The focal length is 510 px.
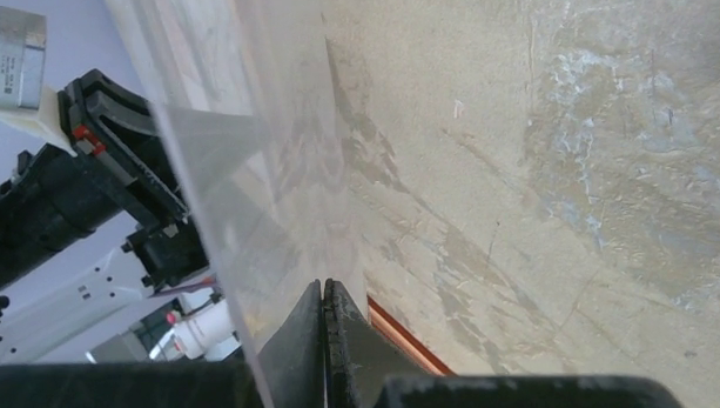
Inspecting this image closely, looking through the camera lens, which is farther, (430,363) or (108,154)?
(430,363)

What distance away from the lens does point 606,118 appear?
16.4 cm

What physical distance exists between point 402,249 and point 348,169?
6.3 cm

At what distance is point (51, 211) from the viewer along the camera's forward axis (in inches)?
11.92

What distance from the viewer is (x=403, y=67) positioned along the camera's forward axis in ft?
0.767

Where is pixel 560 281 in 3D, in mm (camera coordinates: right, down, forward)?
(85, 33, 223)

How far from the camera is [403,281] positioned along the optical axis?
1.175ft

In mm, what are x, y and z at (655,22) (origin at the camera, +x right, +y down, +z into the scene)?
(77, -48, 137)

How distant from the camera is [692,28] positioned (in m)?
0.131

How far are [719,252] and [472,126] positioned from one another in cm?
9.7

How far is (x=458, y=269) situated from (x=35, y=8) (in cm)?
69.2

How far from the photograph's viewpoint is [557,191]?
0.647ft

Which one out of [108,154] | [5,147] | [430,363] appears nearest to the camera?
[108,154]

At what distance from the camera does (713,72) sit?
0.436ft

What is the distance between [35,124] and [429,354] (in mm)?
299

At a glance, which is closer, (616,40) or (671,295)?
(616,40)

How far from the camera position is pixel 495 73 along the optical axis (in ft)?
0.630

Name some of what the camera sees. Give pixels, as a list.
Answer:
- clear pane (222, 88)
